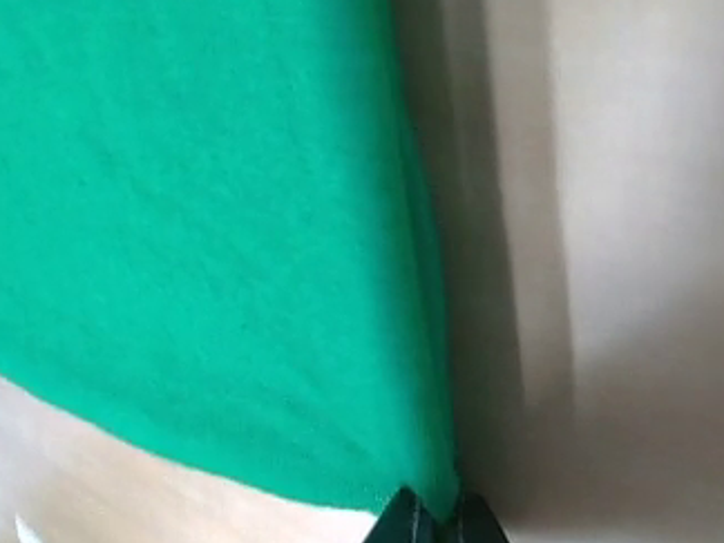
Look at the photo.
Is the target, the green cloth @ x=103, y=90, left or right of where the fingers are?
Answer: left
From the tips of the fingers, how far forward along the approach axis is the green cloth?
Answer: about 2.1 in
